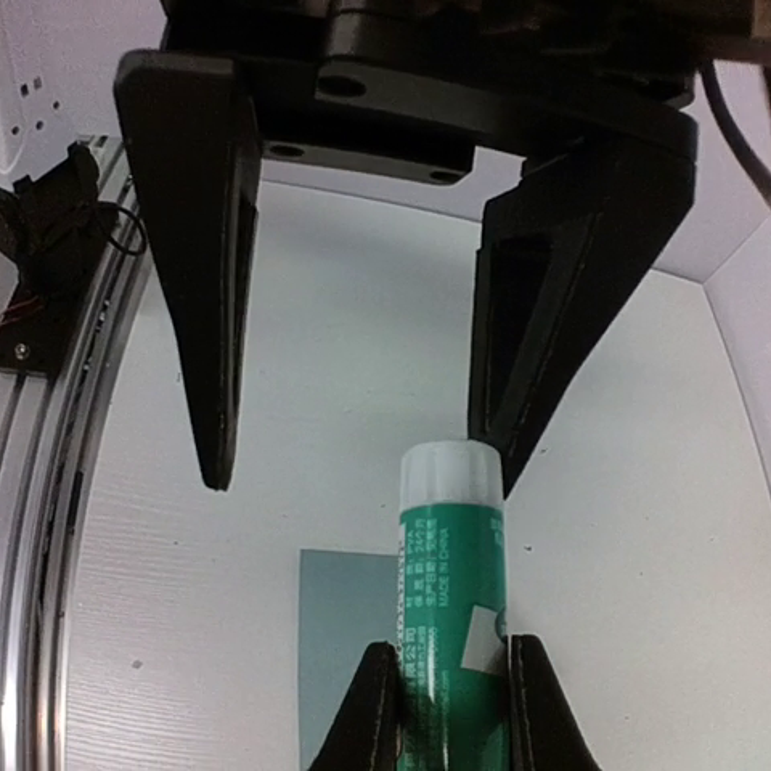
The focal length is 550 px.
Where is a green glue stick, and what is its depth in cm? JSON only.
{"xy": [453, 521], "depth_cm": 9.3}
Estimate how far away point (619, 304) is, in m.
0.102
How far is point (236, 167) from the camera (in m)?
0.076
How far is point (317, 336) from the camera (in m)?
0.491
